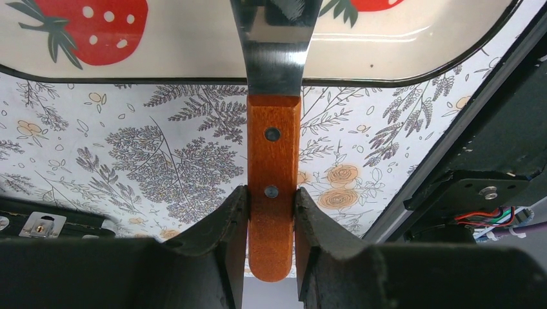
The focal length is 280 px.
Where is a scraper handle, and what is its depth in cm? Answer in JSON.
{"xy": [272, 109], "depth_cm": 11.1}
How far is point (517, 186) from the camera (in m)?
0.249
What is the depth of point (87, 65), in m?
0.157
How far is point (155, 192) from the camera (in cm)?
26.1
